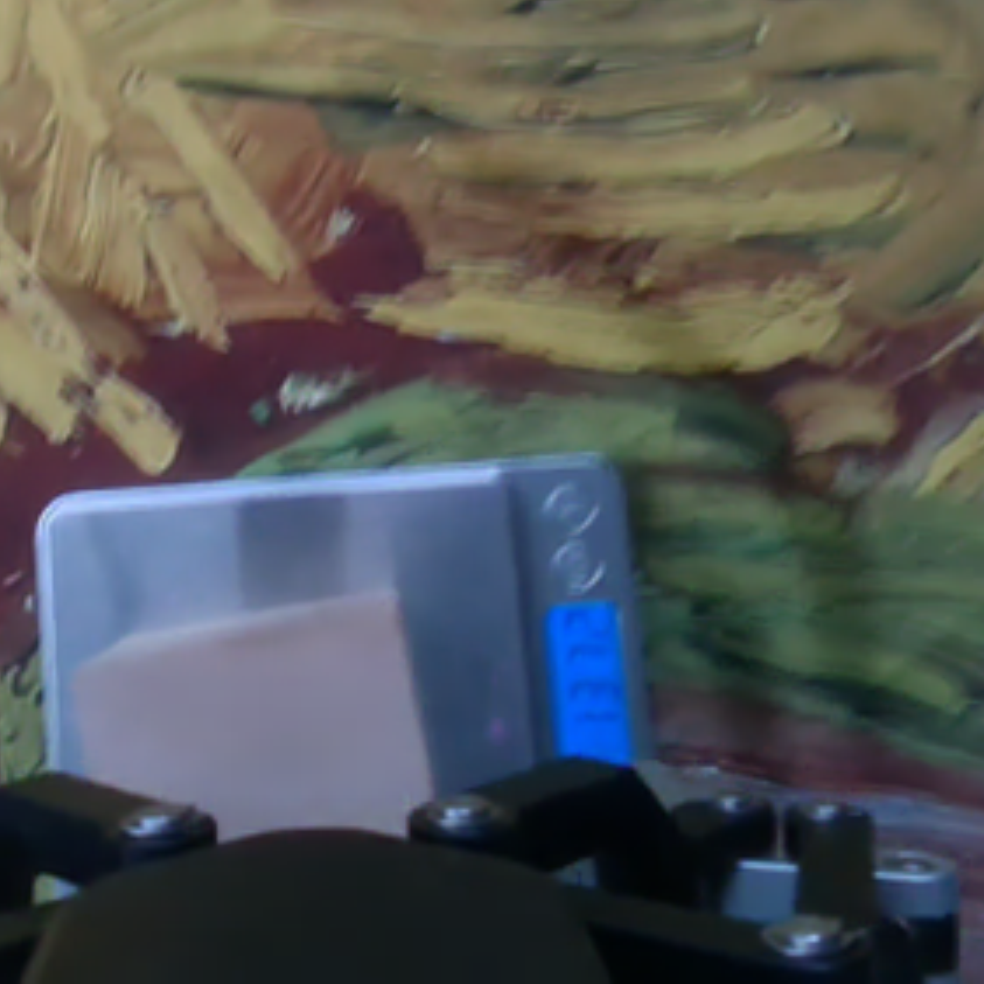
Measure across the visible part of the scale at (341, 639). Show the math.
True size ≈ 12.5 cm
Edge pixels: (48, 674), (634, 631)
Size in the image = √((634 - 48)² + (674 - 631)²) = 588 px
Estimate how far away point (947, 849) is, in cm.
33.6
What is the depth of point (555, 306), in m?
0.35
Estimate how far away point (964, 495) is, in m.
0.34
